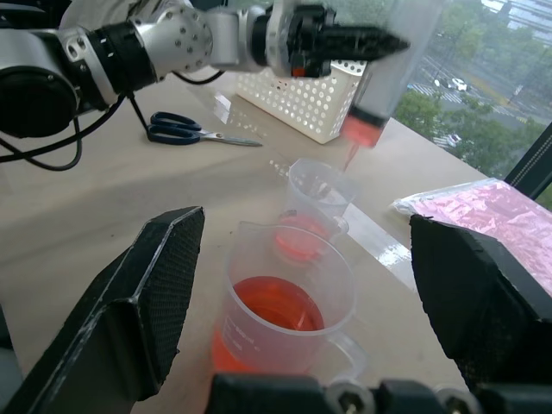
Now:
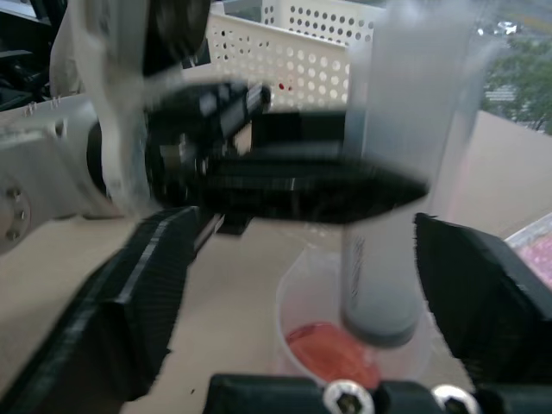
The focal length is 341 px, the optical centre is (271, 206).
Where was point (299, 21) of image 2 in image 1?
hidden
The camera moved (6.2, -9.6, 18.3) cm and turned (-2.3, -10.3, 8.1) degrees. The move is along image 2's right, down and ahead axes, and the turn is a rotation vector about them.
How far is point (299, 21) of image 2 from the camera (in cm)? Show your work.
Match in image 1: hidden, so can't triangulate
Depth ≈ 47.6 cm
